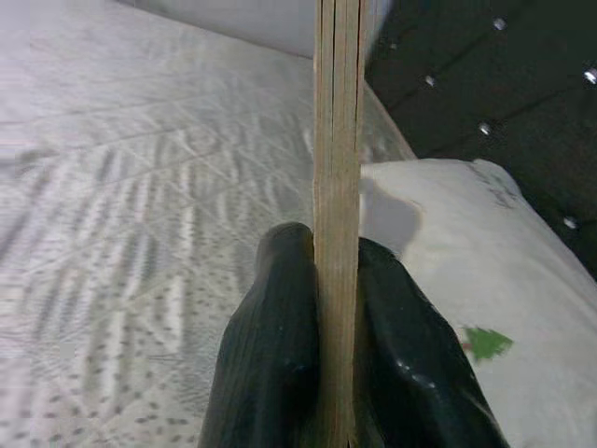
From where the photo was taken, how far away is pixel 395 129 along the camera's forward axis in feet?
3.667

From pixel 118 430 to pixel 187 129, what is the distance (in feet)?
1.853

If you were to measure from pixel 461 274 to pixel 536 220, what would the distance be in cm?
21.6

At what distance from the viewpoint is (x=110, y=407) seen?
37.2 centimetres

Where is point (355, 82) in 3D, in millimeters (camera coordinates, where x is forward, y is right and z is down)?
(73, 10, -27)

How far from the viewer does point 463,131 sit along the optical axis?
34.79 inches

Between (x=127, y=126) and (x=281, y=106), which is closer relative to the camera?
(x=127, y=126)

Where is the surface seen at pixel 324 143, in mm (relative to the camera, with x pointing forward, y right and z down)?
(74, 4, -16)

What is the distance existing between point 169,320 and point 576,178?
0.678 m

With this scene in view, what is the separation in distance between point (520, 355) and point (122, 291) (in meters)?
0.467

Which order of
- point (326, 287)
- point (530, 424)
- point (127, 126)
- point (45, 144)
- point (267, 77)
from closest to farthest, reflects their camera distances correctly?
point (326, 287) < point (530, 424) < point (45, 144) < point (127, 126) < point (267, 77)

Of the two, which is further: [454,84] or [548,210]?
[454,84]

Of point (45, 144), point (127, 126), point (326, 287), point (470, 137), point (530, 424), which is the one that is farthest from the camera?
point (470, 137)

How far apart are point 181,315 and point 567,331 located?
457 mm

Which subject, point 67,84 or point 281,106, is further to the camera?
point 281,106

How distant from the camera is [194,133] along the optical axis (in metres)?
0.764

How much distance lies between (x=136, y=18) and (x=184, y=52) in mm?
215

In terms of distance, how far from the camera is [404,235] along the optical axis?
56.8 cm

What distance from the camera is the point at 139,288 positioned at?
475mm

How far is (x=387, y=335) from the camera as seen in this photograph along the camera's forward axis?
60 mm

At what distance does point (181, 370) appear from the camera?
421 mm

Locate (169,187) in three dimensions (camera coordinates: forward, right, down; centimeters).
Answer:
(62.6, -22.1, -5.9)

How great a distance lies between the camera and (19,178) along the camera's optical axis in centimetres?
53.6
